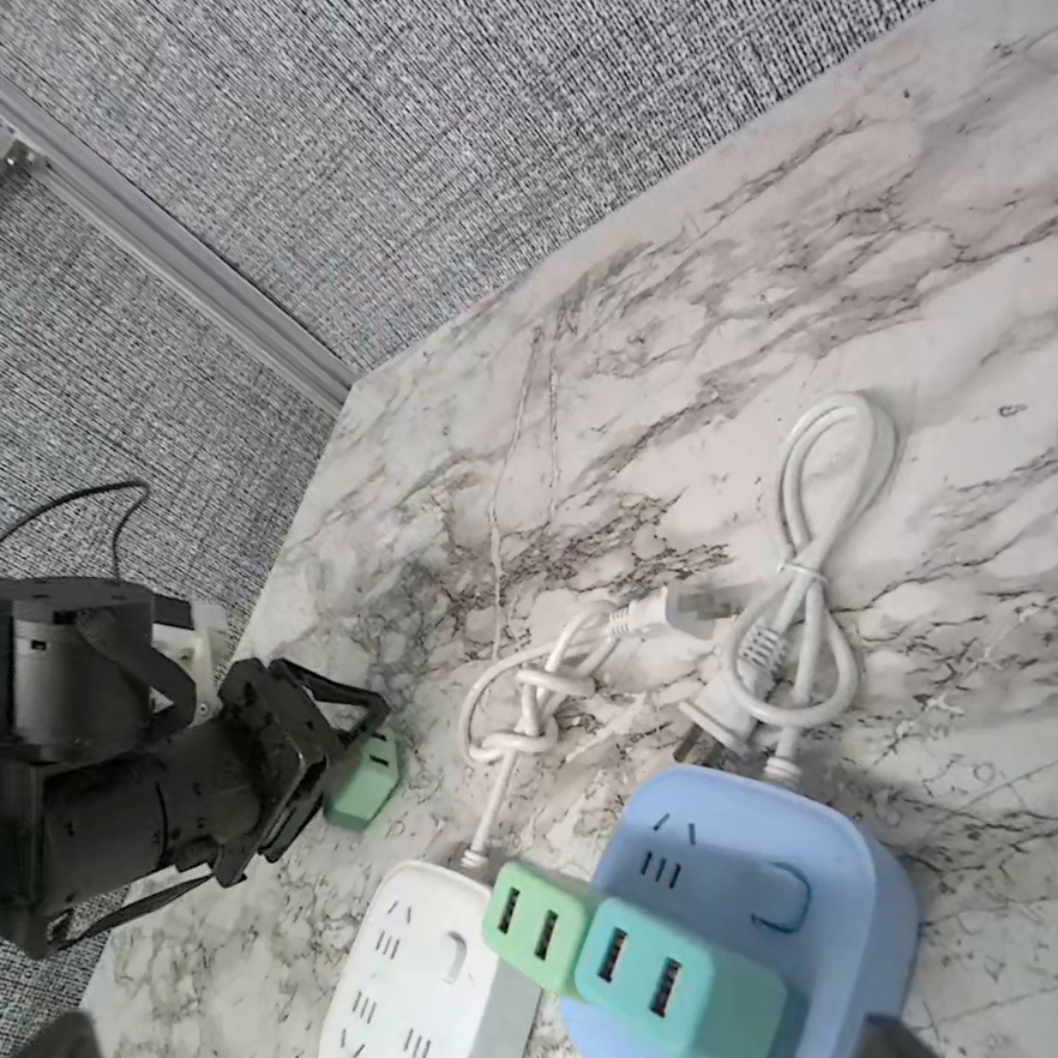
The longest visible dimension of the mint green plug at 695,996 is 57 mm.
